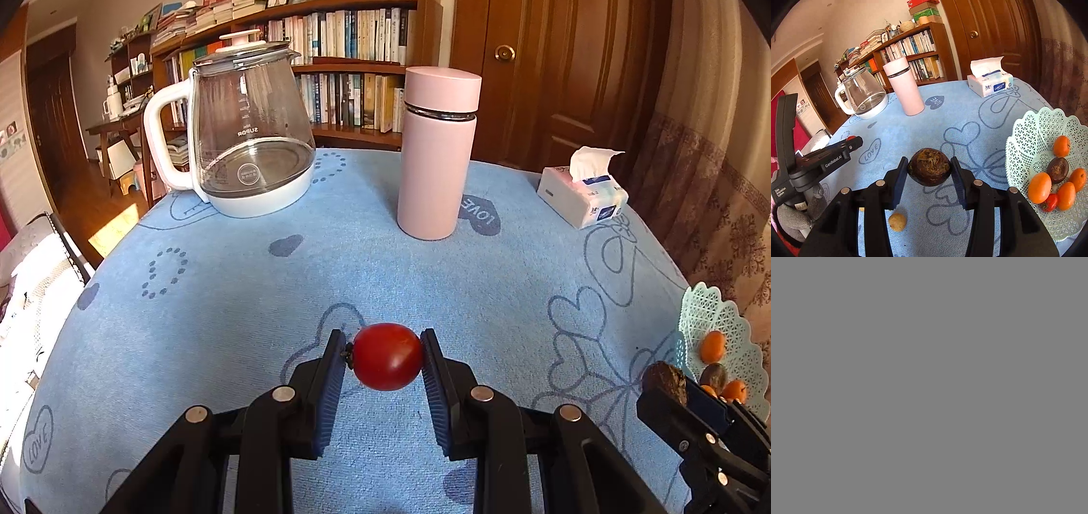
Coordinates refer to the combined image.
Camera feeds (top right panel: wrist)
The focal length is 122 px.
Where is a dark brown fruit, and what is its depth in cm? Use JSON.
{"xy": [929, 167], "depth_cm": 10.5}
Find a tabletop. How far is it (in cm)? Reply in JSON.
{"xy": [949, 111], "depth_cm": 31.2}
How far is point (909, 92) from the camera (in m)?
0.31
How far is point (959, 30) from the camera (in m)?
0.80
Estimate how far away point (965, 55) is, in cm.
95.0
